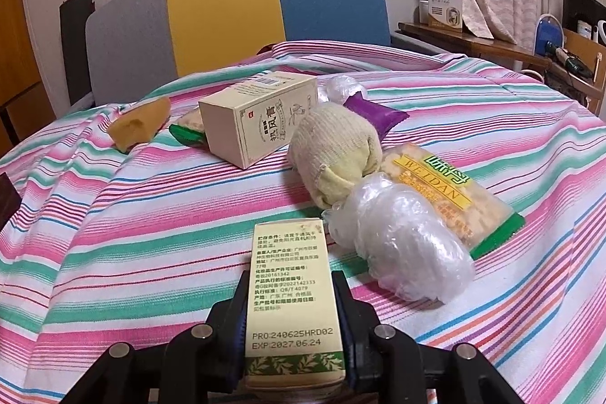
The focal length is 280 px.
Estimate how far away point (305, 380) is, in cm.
6.9
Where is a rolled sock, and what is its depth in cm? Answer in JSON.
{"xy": [334, 151], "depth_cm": 14.6}
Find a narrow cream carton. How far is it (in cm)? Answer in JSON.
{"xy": [291, 296], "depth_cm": 9.2}
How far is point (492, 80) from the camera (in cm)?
37.2
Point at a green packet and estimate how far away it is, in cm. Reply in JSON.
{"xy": [188, 129], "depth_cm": 24.9}
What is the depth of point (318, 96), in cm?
26.0
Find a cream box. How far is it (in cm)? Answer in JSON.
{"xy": [260, 117], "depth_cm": 20.1}
